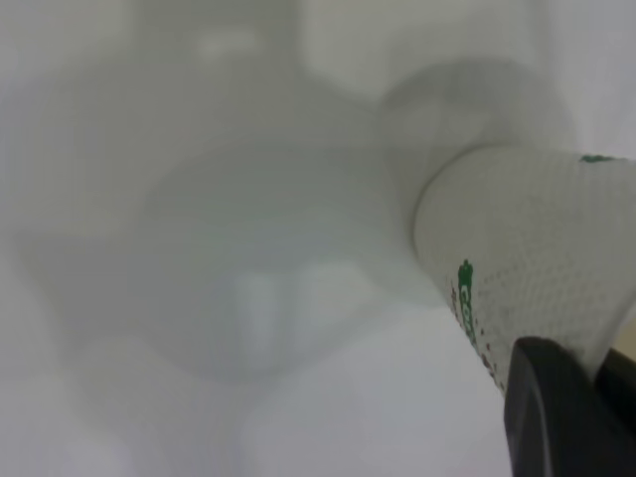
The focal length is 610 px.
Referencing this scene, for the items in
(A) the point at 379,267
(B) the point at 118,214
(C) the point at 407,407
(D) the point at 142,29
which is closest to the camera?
(D) the point at 142,29

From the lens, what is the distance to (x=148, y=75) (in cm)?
19.3

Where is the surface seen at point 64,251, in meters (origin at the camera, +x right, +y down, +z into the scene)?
(-0.090, 0.002, 0.211)

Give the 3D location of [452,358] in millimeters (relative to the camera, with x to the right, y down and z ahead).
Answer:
(54, 48, 259)

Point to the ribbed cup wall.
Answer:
(526, 247)

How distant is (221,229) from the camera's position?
21.8 centimetres

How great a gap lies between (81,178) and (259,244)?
6.4 centimetres

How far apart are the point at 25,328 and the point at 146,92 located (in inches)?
3.78

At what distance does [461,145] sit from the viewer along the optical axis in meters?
0.22

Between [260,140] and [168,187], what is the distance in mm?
35

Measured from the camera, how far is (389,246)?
9.16 inches

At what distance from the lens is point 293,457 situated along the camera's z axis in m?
0.27

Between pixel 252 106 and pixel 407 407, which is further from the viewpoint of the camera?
pixel 407 407

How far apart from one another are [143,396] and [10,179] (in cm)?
9.5

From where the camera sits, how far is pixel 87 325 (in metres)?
0.22

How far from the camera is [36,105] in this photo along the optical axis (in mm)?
191

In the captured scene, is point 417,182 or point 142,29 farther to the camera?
point 417,182

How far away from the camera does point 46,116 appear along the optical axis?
0.633 ft
